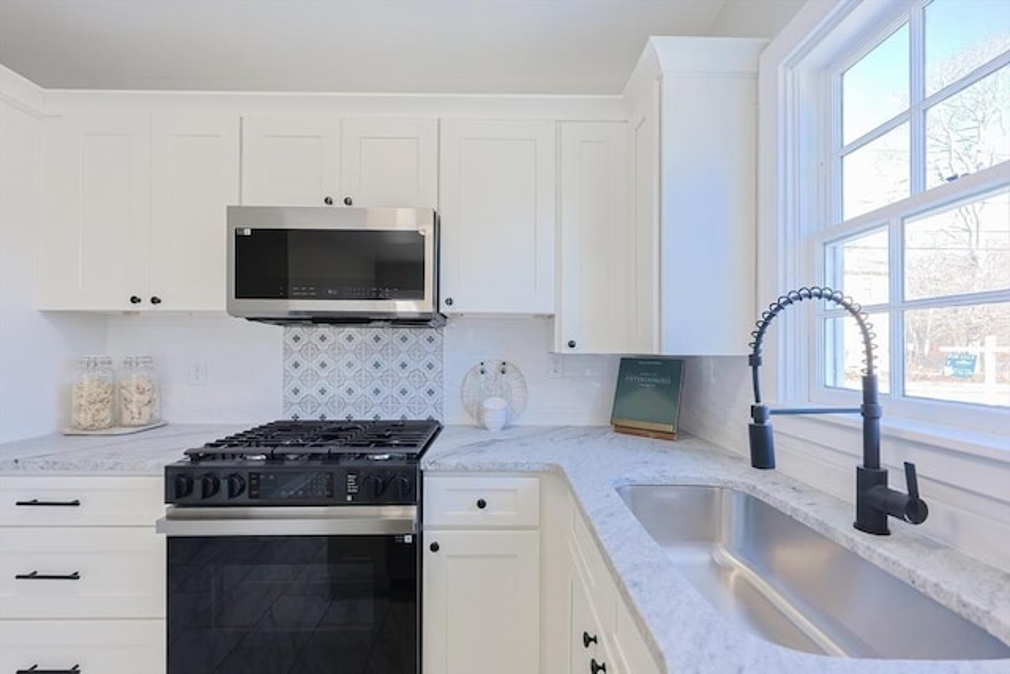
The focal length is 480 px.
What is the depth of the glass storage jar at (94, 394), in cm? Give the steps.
Edges: (93, 355), (91, 431)
True size ≈ 31.3 cm
Apparent size = √((93 - 91)² + (431 - 355)²) = 76 px
Depth = focal length × true size / apparent size = 480 × 31.3 / 76 = 197.7 cm
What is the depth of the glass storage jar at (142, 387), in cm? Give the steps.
Edges: (137, 355), (141, 426)
True size ≈ 30.7 cm
Apparent size = √((141 - 137)² + (426 - 355)²) = 71 px
Depth = focal length × true size / apparent size = 480 × 30.7 / 71 = 207.5 cm
